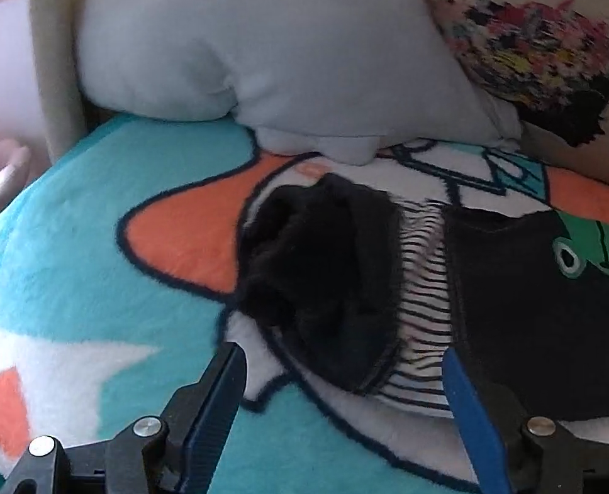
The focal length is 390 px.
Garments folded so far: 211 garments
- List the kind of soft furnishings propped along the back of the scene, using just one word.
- Cushions
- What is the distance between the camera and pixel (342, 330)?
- 16.0 cm
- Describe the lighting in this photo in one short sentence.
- The lighting is soft and rather dim.
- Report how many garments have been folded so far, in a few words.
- 211 garments
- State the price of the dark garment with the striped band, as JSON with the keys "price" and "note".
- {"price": null, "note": "The photo can't show what the garment cost."}
